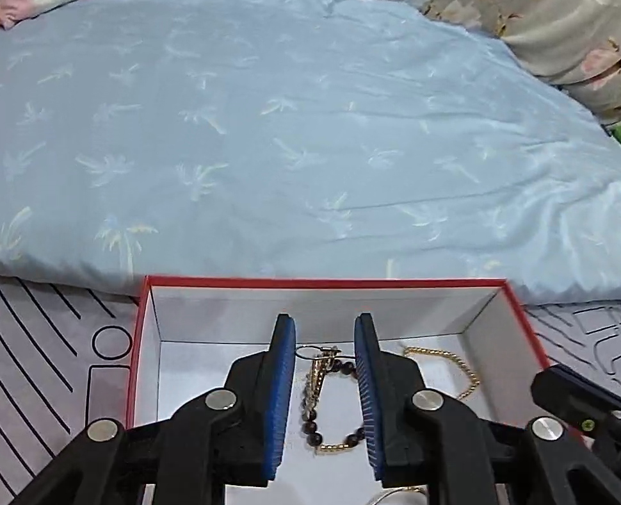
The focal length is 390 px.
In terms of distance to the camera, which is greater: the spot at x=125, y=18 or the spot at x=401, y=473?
It's the spot at x=125, y=18.
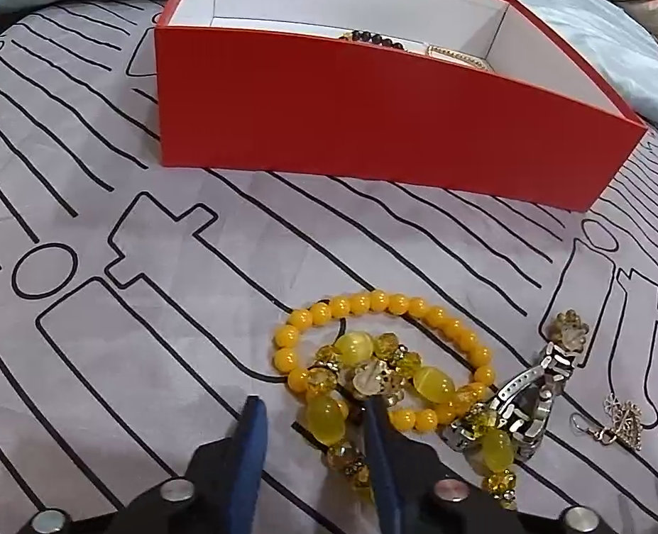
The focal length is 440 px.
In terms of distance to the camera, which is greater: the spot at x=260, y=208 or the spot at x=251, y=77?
It's the spot at x=260, y=208.
